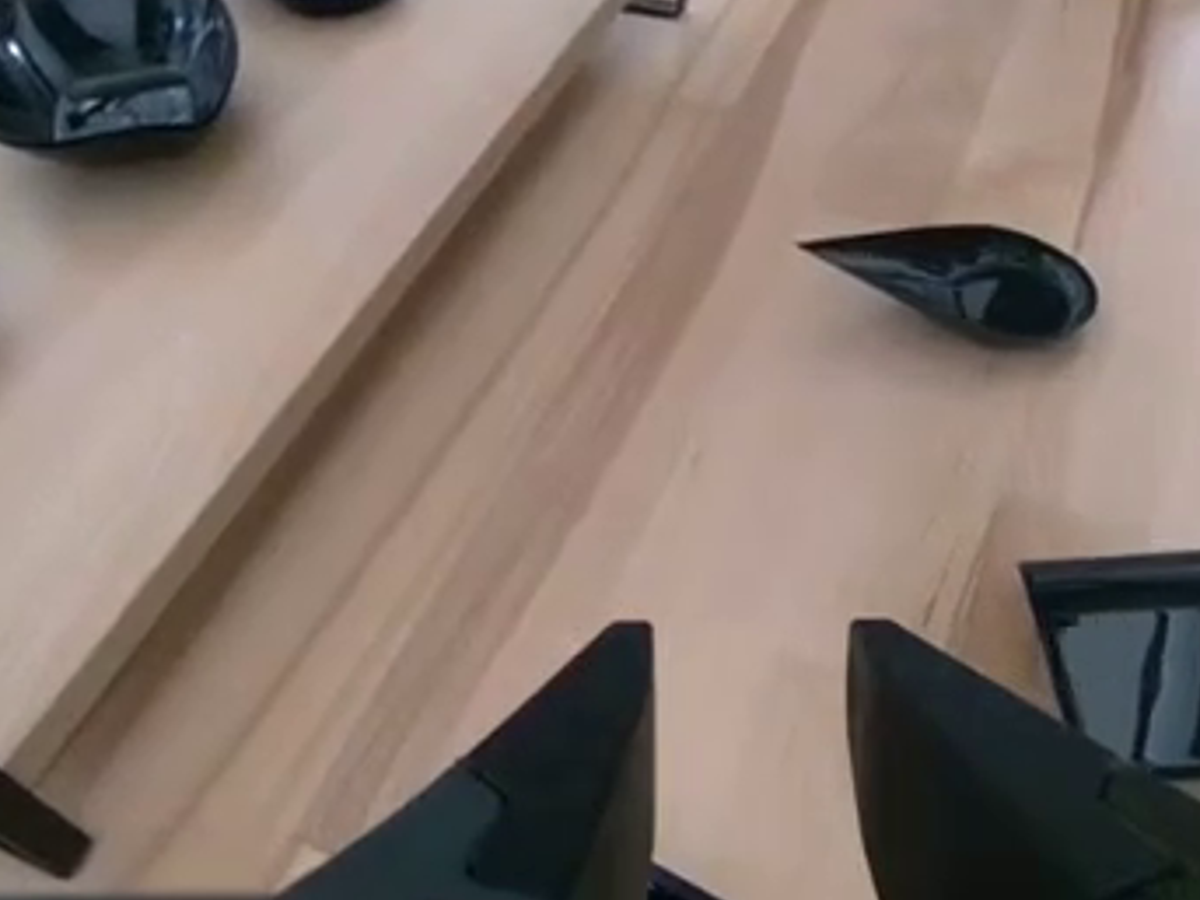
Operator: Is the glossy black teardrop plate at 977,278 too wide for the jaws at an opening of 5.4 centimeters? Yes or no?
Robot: no
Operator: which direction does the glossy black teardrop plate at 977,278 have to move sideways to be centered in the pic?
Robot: left
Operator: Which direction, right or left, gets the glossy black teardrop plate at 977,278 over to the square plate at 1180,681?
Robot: right
